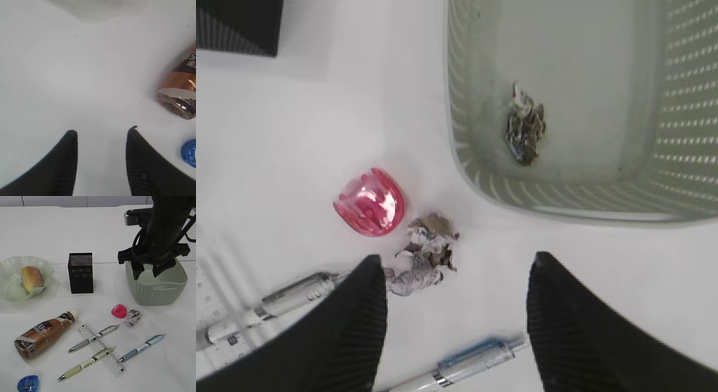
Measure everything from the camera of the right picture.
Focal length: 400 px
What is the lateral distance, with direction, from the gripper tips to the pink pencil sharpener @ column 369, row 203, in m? That's 0.051 m to the left.
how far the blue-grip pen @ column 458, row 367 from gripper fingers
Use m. The gap is 0.167 m.
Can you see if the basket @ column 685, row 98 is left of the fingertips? Nope.
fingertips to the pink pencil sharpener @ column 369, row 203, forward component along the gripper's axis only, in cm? Around 12.4 cm to go.
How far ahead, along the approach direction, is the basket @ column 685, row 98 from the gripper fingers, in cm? Roughly 14.1 cm ahead of the tips.
